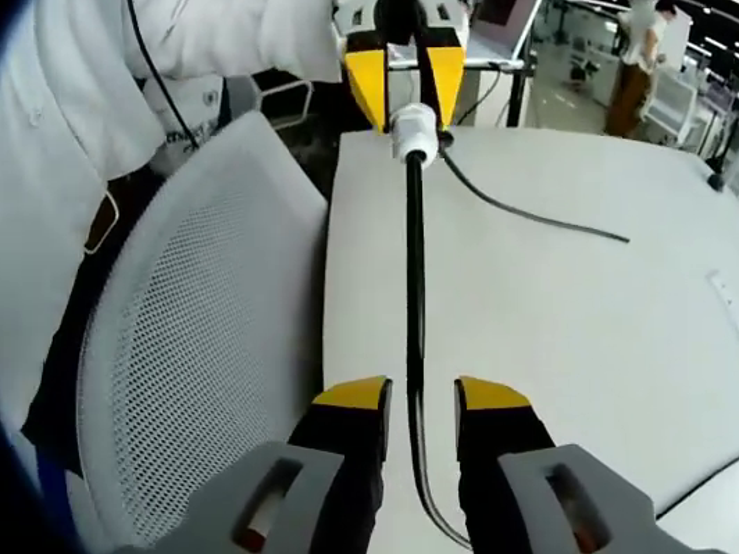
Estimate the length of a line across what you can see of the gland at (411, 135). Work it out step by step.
Actual size ≈ 1.8 cm
Edges: (392, 135), (436, 135)
Size in pixels = 436 − 392 = 44 px
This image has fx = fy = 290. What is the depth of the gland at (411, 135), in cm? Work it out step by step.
Depth = focal length × actual size / size in pixels = 290 × 1.8 / 44 = 11.9 cm
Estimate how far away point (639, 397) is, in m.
0.197
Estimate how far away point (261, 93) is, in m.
1.150
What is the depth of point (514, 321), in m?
0.269
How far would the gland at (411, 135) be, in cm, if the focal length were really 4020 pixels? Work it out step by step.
Depth = focal length × actual size / size in pixels = 4020 × 1.8 / 44 = 164.5 cm
